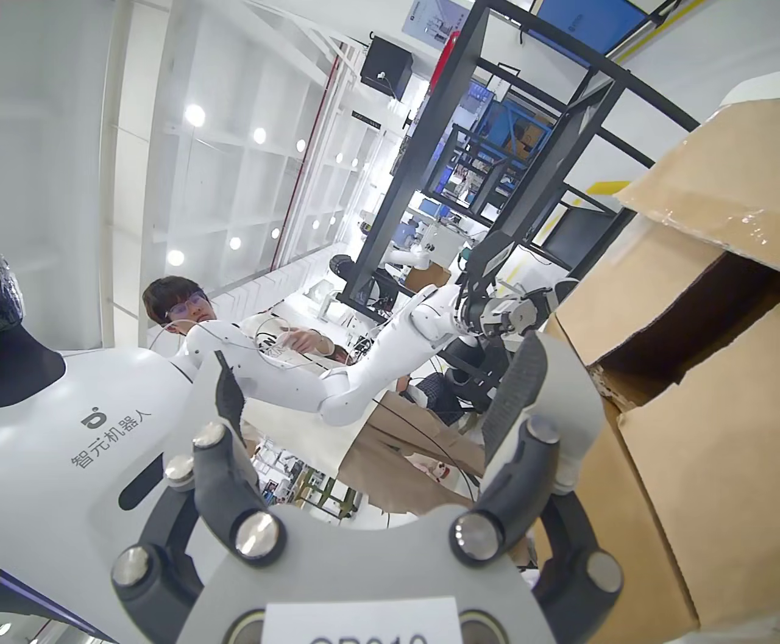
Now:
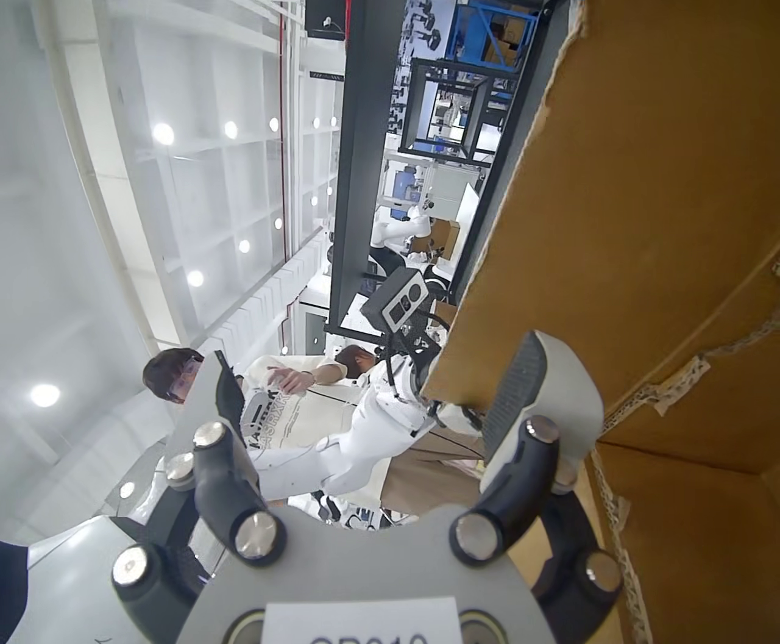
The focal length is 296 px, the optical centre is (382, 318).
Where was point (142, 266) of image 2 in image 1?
[129, 228]
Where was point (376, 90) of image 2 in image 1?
[433, 127]
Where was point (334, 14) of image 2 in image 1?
[389, 72]
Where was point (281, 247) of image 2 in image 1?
[271, 256]
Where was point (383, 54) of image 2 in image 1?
[445, 105]
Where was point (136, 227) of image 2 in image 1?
[139, 189]
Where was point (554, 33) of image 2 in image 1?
[564, 129]
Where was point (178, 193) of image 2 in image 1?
[189, 172]
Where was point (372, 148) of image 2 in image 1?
[416, 167]
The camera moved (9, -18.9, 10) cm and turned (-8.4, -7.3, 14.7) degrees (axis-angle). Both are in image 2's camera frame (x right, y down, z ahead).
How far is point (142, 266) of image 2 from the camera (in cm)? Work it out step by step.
Match in image 1: (129, 228)
Lens distortion: too large to triangulate
Depth ~ 311.6 cm
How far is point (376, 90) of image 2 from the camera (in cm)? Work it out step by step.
Match in image 1: (433, 127)
Lens distortion: too large to triangulate
Depth ~ 55.8 cm
